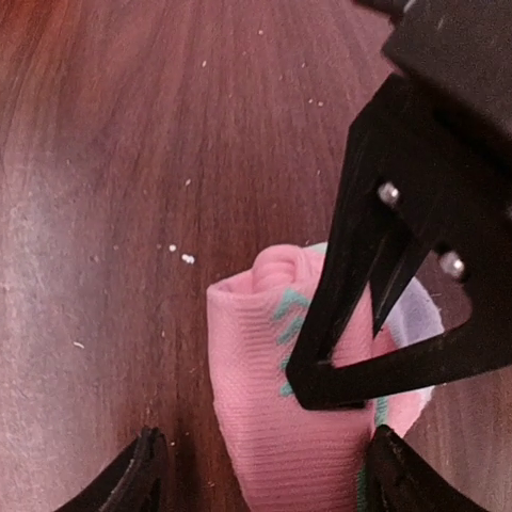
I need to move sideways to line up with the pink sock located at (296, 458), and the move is 9 mm right.
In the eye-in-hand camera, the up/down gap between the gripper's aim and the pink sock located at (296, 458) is 5 mm down.
